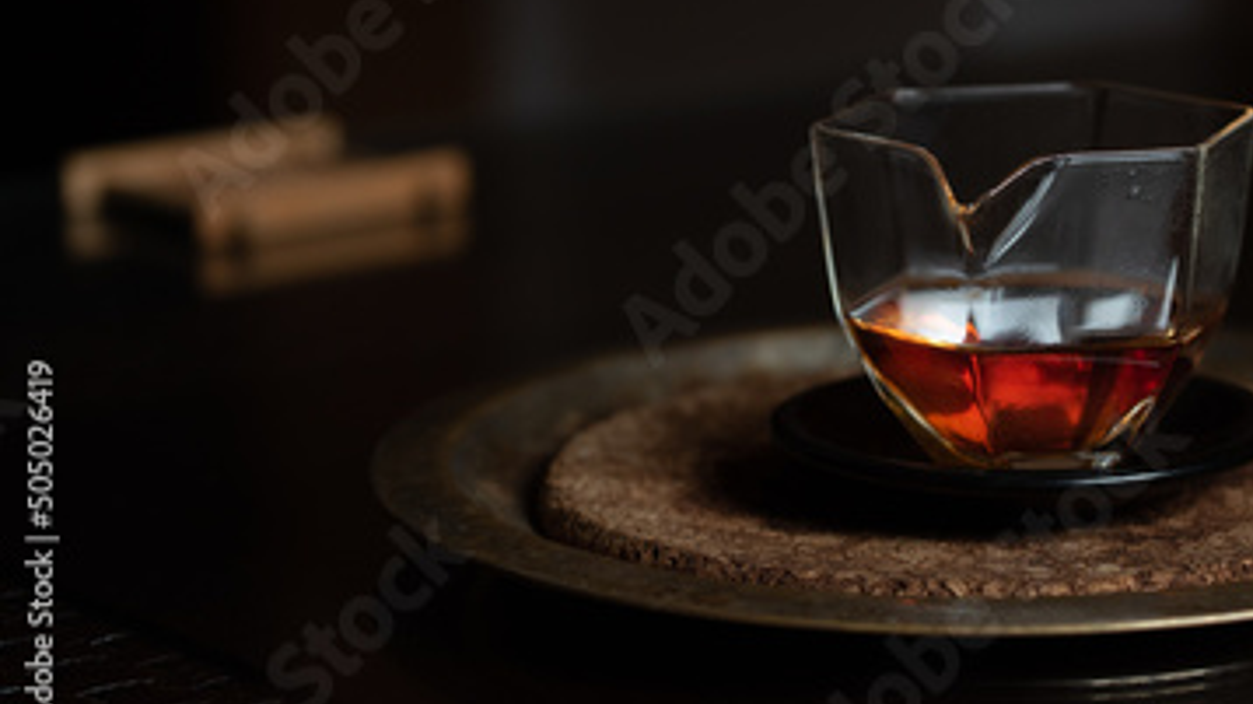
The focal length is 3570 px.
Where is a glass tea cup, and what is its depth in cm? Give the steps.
Position in the image: (1030, 260)
Edges: (834, 288), (1244, 222)
Size in the image = sqrt((1244 - 834)**2 + (288 - 222)**2) = 415 px
Physical size ~ 7.5 cm
Distance = focal length * physical size / size in the image = 3570 * 7.5 / 415 = 64.5 cm
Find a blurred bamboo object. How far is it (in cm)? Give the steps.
Position in the image: (309, 201)
Edges: (106, 211), (470, 183)
Size in the image = sqrt((470 - 106)**2 + (211 - 183)**2) = 365 px
Physical size ~ 10.8 cm
Distance = focal length * physical size / size in the image = 3570 * 10.8 / 365 = 105.6 cm
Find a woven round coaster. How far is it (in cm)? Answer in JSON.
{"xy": [855, 544], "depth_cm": 63.3}
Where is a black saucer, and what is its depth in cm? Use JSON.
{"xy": [908, 471], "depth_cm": 62.3}
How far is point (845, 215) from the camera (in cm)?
65.8
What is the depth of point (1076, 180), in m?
0.641
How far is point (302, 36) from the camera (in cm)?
141.1
